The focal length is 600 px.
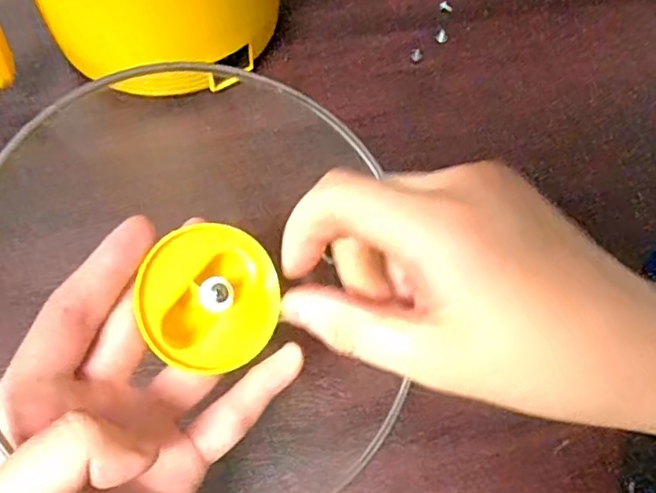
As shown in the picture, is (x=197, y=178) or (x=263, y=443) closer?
(x=263, y=443)

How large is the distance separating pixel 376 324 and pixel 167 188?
266 mm

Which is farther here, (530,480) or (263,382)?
(530,480)

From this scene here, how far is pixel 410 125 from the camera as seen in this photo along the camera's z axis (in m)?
0.43

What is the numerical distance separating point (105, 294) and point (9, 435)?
52 millimetres

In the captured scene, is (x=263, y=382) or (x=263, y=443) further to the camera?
(x=263, y=443)

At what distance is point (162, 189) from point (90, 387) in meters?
0.23

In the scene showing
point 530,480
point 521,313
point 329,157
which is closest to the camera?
point 521,313

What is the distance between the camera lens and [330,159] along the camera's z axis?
0.42 m

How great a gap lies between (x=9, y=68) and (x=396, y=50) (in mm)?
259

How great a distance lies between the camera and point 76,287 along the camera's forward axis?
0.20 meters

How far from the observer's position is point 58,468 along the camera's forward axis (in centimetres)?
16.1

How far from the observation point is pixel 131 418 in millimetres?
207

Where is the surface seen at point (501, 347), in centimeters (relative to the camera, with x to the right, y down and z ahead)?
(5.3, 3.1, 18.2)

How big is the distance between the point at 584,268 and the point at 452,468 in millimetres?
146

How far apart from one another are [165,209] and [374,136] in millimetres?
157

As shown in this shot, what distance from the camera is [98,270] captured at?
207mm

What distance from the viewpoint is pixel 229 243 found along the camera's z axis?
236 mm

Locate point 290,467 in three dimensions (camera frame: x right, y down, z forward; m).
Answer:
(-0.018, 0.109, 0.296)

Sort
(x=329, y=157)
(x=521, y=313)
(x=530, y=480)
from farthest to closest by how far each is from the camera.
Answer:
(x=329, y=157) > (x=530, y=480) > (x=521, y=313)

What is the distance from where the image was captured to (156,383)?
21.7 centimetres

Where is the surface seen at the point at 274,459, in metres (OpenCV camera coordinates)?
(-0.027, 0.106, 0.298)

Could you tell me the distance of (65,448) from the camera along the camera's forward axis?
163 mm
